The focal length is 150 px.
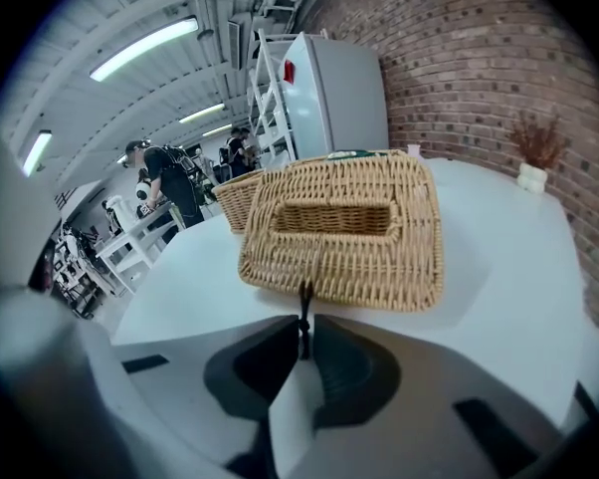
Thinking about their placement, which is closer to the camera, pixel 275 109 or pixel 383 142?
pixel 383 142

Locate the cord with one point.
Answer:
(305,299)

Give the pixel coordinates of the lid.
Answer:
[341, 236]

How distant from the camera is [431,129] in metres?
0.623

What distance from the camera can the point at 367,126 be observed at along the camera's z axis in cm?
80.6

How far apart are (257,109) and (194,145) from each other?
3.343 m

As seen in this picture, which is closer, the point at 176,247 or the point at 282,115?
the point at 176,247

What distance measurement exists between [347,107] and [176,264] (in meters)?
1.100

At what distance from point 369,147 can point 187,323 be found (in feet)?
3.964

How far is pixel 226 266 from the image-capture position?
226mm

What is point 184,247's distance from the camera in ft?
1.094

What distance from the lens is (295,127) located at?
41.11 inches

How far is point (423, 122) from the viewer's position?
25.43 inches

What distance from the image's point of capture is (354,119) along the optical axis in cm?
75.7

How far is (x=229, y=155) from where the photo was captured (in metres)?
2.721

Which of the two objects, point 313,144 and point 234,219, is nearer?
point 234,219

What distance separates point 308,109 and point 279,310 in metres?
1.071

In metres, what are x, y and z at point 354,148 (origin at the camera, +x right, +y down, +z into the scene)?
(0.351, -0.586, 0.850)

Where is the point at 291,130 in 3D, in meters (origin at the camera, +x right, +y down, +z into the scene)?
(-0.080, -0.933, 1.136)
